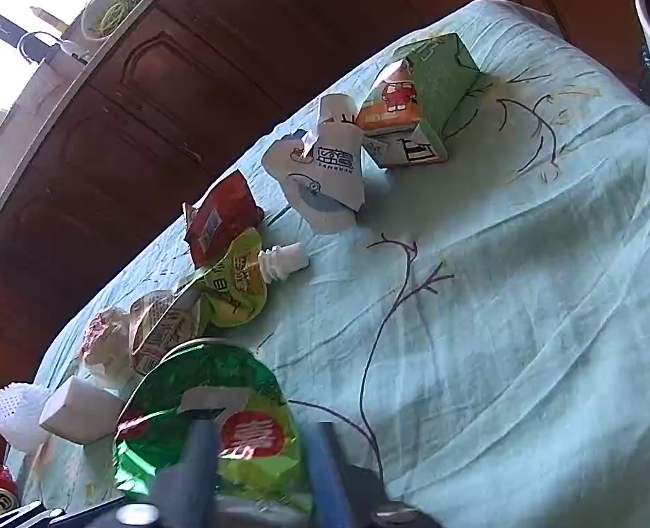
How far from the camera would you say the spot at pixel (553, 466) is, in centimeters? 9.8
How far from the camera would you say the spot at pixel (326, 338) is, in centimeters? 20.0
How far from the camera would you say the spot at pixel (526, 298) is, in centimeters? 14.3
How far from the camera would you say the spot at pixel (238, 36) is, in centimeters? 130.3
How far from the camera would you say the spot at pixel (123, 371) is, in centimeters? 31.7
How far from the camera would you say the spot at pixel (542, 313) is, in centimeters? 13.5
